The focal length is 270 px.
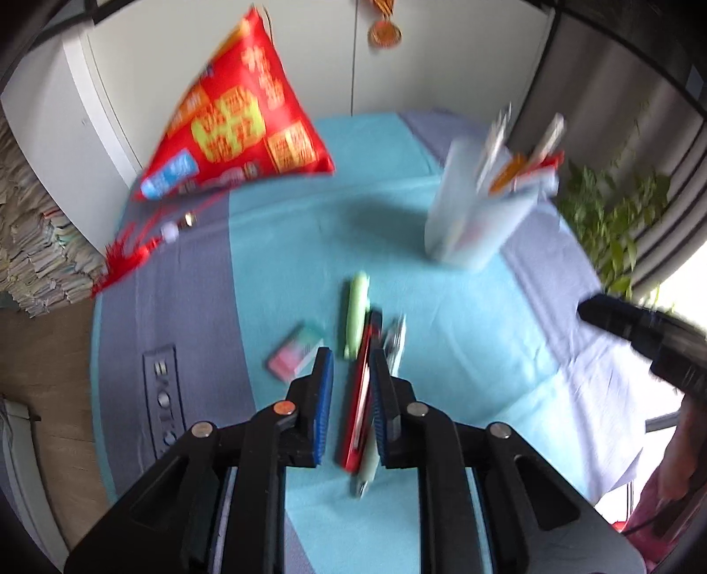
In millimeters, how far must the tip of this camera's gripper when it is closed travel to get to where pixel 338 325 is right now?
78

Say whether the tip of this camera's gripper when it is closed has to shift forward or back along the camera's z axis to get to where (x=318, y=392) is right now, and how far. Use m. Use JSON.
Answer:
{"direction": "back", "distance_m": 0.041}

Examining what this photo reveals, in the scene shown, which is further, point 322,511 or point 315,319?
point 315,319

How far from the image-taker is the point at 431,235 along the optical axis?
0.23 meters

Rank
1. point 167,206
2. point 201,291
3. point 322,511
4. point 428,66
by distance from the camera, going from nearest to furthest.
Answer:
point 322,511 → point 201,291 → point 167,206 → point 428,66

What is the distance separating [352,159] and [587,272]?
327mm

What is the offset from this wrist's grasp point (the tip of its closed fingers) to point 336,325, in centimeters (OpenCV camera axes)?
(-1.4, -0.6, 7.7)

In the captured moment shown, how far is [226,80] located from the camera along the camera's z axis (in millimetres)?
163

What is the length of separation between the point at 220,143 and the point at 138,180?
231 mm

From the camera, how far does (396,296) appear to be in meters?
0.22

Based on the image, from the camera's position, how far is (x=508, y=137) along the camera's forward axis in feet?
2.38

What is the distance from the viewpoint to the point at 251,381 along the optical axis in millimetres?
183

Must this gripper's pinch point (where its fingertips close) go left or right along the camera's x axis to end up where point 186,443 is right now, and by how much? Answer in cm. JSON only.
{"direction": "left", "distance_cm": 4.9}

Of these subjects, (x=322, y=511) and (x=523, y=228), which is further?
(x=523, y=228)

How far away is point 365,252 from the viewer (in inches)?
9.39

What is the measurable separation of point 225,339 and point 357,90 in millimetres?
570

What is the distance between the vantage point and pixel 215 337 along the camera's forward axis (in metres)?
0.20

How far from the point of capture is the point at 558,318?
217 millimetres

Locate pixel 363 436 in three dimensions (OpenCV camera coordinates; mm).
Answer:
(6, 102, 166)

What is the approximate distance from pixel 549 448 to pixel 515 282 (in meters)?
0.16

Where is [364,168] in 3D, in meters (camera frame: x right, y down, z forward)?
(0.011, -0.139, 0.292)

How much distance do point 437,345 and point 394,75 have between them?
22.89 inches

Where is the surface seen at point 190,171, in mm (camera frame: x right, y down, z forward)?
(-148, -106, 195)

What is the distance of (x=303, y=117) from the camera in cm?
23.1

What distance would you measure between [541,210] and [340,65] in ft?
1.54

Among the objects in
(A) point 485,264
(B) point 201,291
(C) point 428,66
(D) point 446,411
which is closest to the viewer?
(D) point 446,411

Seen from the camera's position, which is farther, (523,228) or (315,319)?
(523,228)
